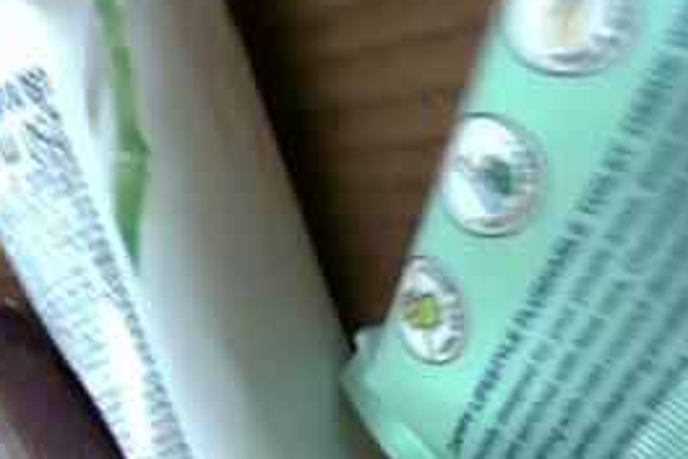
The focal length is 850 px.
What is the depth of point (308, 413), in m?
0.118
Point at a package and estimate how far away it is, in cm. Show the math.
Location: (76, 63)
Edges: (66, 354), (310, 256)
Size in the image = √((310 - 66)² + (354 - 256)²) = 263 px
Actual size ≈ 3.7 cm
Depth = focal length × actual size / size in the image = 850 × 3.7 / 263 = 12.0 cm
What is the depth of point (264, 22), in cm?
14.6
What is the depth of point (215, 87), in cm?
12.2
